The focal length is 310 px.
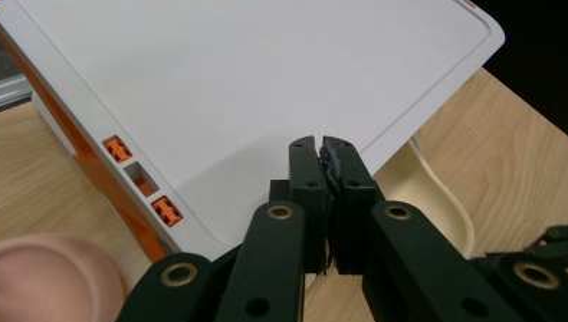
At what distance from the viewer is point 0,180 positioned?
0.24 metres

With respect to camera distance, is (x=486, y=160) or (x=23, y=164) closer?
(x=23, y=164)

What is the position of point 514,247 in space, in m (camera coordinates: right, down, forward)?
(0.249, 0.094, 0.332)

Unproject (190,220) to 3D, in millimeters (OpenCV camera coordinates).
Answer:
(-24, 15, 80)

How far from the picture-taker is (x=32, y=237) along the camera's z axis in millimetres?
199

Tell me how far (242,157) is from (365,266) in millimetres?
47

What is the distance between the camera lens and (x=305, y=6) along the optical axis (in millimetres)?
161

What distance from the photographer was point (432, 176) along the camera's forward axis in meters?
0.35

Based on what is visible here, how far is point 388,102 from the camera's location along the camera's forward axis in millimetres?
141

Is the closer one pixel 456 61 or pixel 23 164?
pixel 456 61

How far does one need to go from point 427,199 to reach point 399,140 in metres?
0.24

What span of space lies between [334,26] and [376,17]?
31 millimetres

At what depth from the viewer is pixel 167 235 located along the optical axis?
0.08 meters

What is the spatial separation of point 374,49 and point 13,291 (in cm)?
27.7

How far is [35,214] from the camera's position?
23.9cm

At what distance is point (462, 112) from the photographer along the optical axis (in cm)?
42.6

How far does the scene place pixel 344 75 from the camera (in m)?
0.14

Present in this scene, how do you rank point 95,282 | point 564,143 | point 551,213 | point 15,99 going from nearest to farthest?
point 95,282 < point 551,213 < point 564,143 < point 15,99

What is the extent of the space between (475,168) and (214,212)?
1.271 feet

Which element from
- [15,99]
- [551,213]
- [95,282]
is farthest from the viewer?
[15,99]

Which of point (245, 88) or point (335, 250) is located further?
point (245, 88)

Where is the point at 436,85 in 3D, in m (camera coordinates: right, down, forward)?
(0.077, -0.038, 0.155)

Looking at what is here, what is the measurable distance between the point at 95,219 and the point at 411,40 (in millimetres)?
259
